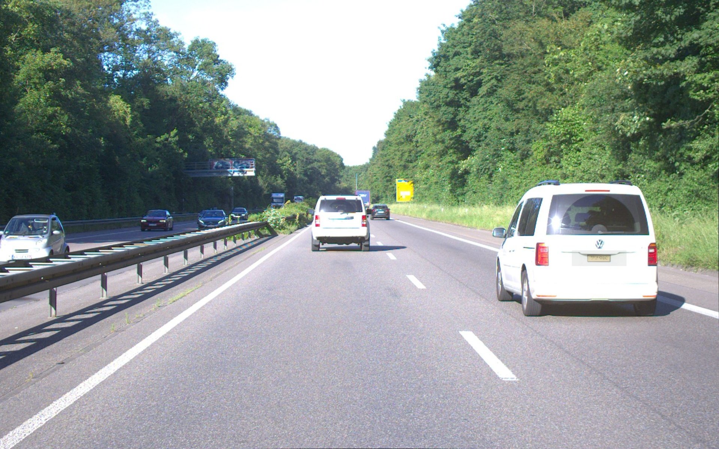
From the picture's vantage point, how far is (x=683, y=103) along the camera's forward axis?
4365 centimetres

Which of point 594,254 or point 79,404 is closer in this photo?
point 79,404

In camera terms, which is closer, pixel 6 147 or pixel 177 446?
pixel 177 446

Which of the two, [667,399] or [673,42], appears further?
[673,42]

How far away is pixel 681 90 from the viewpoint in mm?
43286

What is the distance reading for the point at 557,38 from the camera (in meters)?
79.1

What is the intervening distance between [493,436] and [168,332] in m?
7.30

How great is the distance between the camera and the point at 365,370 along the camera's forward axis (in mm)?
11838

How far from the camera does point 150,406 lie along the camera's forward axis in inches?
383

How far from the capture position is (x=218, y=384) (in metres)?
10.8

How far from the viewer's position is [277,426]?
29.0ft

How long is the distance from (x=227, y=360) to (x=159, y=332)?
2832mm

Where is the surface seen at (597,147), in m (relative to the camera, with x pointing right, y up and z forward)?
(11.51, 3.44, 61.58)

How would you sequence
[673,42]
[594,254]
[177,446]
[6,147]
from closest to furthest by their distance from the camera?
[177,446]
[594,254]
[673,42]
[6,147]

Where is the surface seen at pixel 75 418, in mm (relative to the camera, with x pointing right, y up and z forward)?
(-1992, -1394, 9082)

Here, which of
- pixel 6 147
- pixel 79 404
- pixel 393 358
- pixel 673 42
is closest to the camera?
pixel 79 404

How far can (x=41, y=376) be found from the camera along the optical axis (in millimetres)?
11264

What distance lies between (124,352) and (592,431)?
587 cm

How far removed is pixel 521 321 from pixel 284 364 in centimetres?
526

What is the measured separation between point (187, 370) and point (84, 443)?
3532mm

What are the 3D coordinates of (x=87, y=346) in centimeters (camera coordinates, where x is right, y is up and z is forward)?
(-292, -137, 1393)

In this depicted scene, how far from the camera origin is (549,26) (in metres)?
79.3

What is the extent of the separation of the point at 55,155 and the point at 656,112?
1715 inches
